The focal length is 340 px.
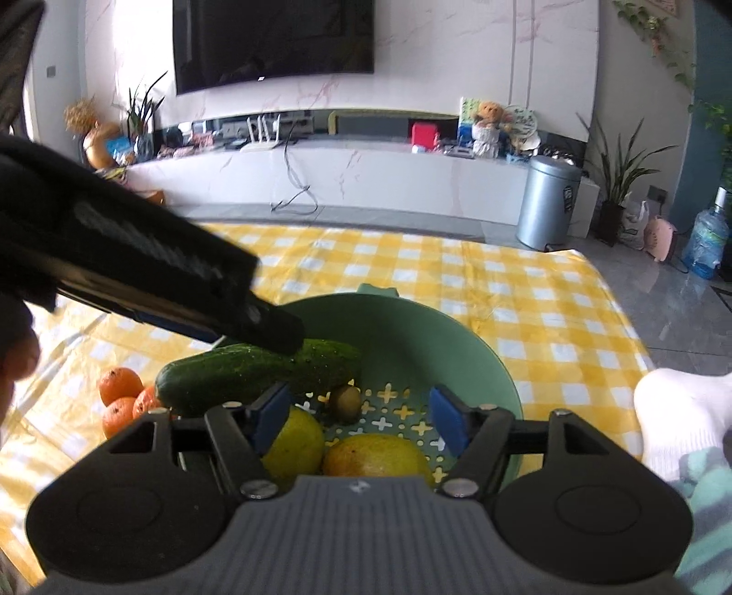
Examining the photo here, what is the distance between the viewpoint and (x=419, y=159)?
1.497 m

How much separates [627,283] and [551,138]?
866 millimetres

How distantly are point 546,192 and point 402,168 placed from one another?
0.683 metres

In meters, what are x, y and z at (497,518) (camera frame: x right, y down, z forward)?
(0.023, 0.035, 0.047)

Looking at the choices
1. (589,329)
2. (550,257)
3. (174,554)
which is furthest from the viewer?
(550,257)

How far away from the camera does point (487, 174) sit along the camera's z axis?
1.467 meters

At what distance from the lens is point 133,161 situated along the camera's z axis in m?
1.787

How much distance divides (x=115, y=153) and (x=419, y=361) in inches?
101.04

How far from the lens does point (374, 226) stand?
1517 mm

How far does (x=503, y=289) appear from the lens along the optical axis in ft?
1.329

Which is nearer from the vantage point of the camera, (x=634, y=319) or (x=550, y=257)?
(x=550, y=257)

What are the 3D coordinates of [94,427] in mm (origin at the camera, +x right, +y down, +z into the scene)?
(-246, 109, 231)

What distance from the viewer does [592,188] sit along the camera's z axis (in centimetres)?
133.7

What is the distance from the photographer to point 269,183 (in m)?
1.690

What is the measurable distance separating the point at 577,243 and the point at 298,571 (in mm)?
1839

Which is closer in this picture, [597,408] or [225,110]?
[597,408]

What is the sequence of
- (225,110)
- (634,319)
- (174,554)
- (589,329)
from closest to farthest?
1. (174,554)
2. (589,329)
3. (634,319)
4. (225,110)

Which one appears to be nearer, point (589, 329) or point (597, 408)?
point (597, 408)

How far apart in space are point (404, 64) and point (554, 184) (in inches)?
37.79

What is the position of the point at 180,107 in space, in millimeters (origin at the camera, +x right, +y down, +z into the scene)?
(-1171, -1312, 1718)

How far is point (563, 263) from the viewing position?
461 millimetres

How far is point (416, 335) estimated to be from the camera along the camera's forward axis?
253 millimetres

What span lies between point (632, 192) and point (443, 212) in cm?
116.6
